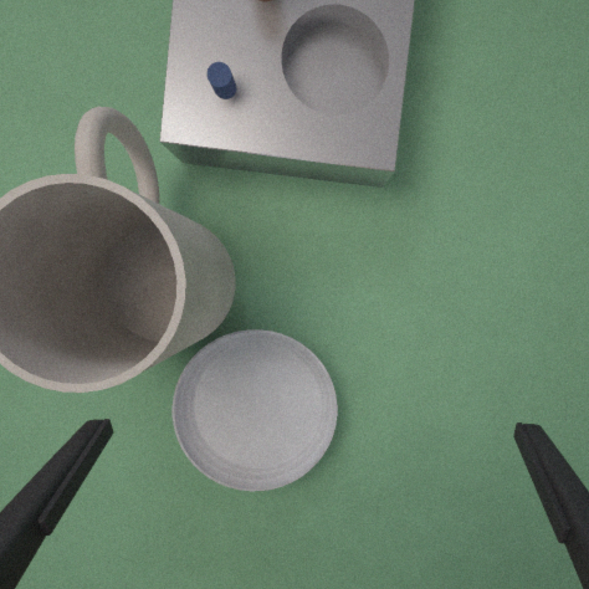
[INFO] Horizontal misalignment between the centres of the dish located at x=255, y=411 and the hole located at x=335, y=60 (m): 0.183
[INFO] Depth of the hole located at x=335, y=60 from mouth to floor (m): 0.017
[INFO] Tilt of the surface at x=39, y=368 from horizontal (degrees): 90
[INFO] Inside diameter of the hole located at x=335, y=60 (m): 0.052
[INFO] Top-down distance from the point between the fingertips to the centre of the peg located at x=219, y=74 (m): 0.138
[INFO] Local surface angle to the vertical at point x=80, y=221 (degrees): 0
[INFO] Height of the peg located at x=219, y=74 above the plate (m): 0.015
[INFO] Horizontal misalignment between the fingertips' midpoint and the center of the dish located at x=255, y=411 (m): 0.045
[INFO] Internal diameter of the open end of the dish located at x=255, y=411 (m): 0.088
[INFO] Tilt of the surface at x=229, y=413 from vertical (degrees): 90
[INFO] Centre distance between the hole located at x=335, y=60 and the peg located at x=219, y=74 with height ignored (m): 0.055
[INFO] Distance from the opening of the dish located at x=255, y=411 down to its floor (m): 0.012
